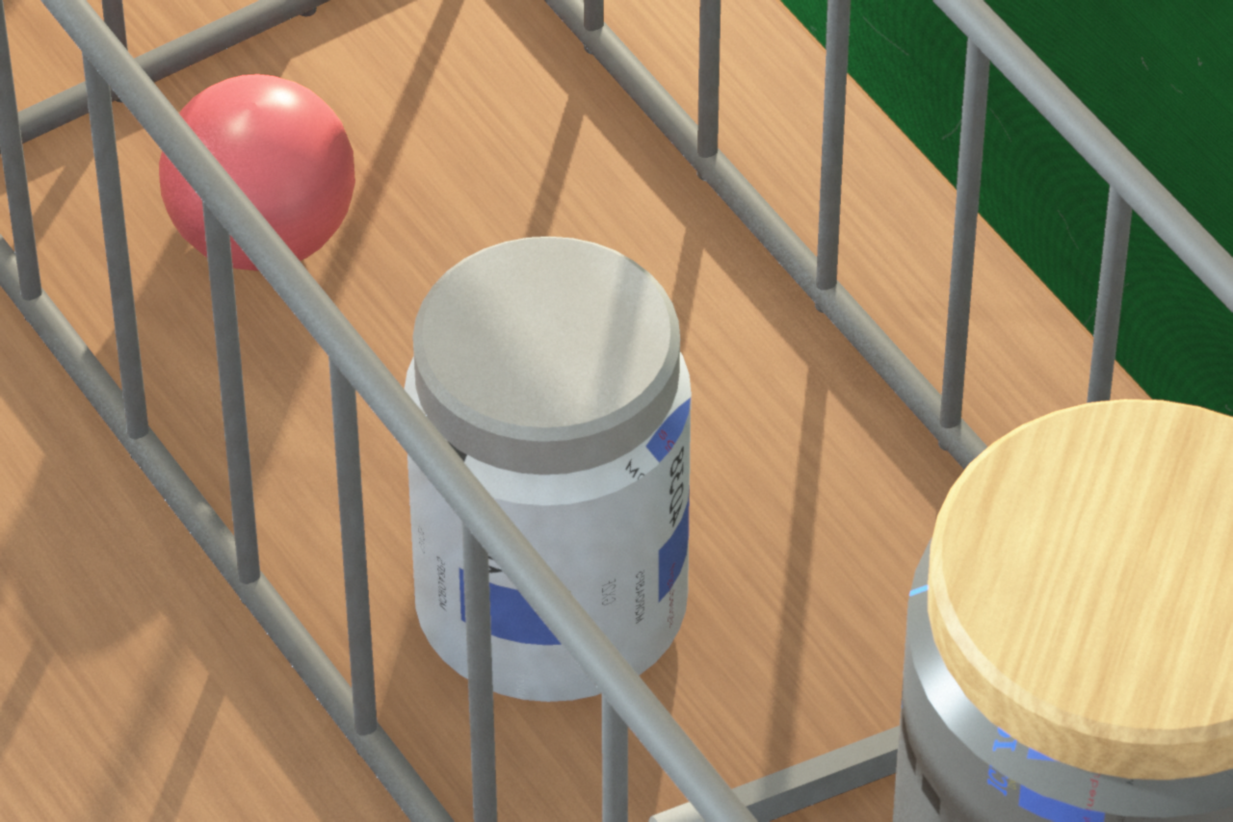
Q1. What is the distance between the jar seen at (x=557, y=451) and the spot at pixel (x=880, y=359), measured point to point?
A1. 0.142 m

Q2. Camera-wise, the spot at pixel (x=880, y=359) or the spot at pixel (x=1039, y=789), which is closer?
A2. The spot at pixel (x=1039, y=789)

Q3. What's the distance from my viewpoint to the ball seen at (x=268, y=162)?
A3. 1.166 m

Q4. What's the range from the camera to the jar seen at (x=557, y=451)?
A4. 1.051 m

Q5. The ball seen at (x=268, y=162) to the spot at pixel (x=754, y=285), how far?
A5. 0.118 m

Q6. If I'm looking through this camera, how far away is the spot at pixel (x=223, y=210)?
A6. 1.025 m

